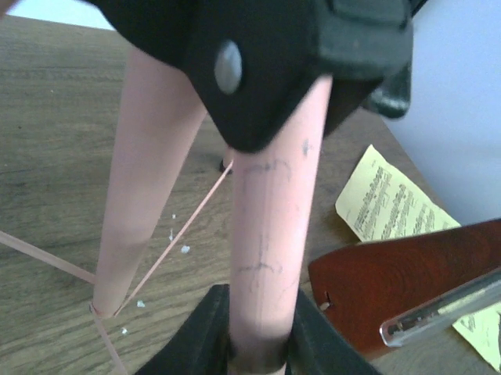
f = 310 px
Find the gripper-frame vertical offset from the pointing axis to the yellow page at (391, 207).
0.153 m down
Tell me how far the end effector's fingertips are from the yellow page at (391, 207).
0.436 m
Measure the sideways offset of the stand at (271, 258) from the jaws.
0.003 m right
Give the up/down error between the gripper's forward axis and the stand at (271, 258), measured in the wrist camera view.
0.034 m up
